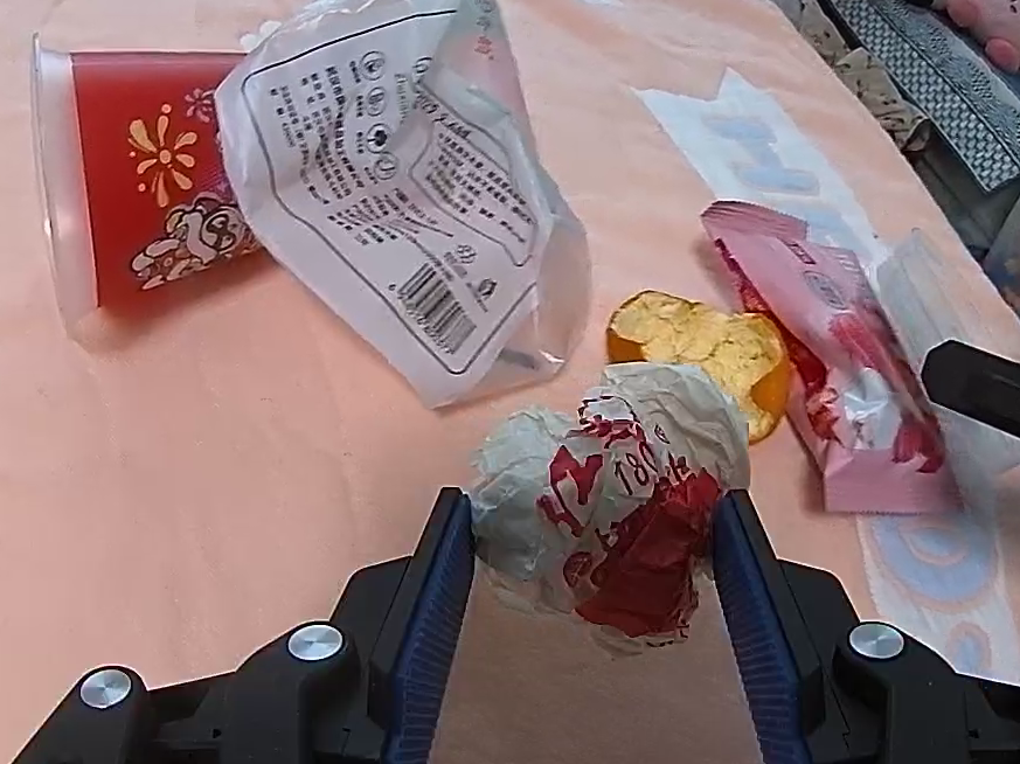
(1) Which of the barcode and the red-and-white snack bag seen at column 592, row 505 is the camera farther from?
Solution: barcode
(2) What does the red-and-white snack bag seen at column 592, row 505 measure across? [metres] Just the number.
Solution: 0.040
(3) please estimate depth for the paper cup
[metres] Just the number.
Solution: 0.158
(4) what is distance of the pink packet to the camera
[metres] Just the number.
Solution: 0.208
